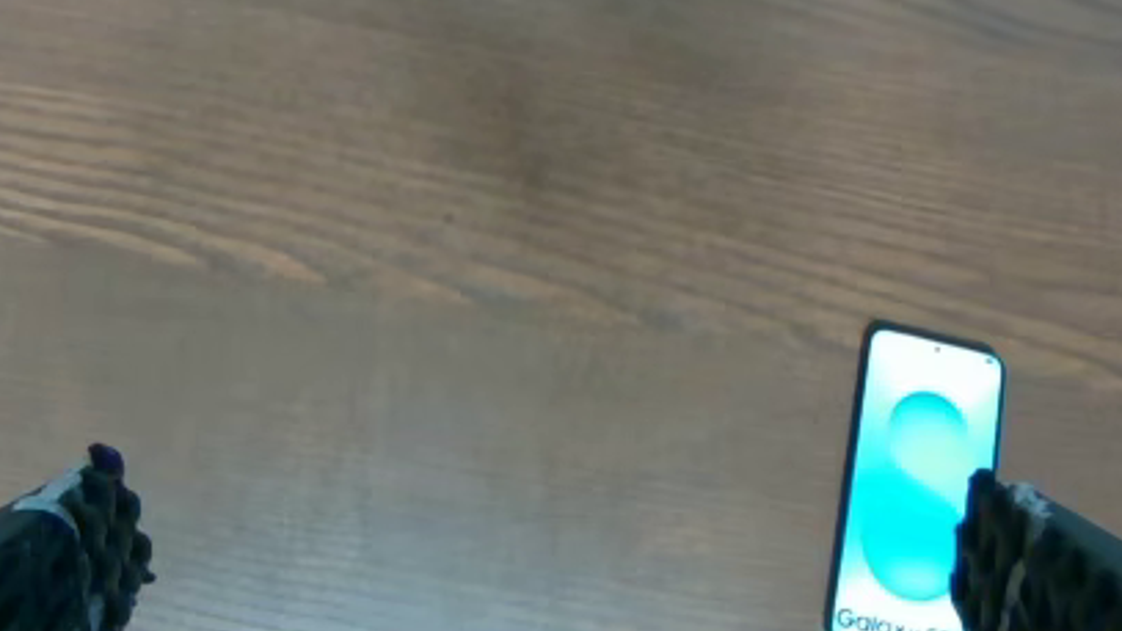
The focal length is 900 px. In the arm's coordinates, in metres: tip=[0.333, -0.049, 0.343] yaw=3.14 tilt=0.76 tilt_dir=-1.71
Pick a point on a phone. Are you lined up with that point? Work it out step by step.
Phone: pixel (924, 436)
Where the gripper would land if it went straight down: (459, 499)
Error right in the picture ≈ 0.234 m
Error up in the picture ≈ 0.031 m
Picture right, in the arm's axes = (cos(yaw), sin(yaw)) = (cos(3.14), sin(3.14)) = (-1.000, 0.002)
Picture up, in the arm's axes = (-sin(yaw), cos(yaw)) = (-0.002, -1.000)
Move = error right × picture right + error up × picture up = 0.234 × (-1.000, 0.002) + 0.031 × (-0.002, -1.000) = (-0.234, -0.031) m
Target = tip + move = (0.333, -0.049) + (-0.234, -0.031) = (0.099, -0.080) m
Length of the move = √((-0.234)² + (-0.031)²) = 0.236 m
Lined up (within 0.02 m)? 0.236 ≥ 0.02, so no
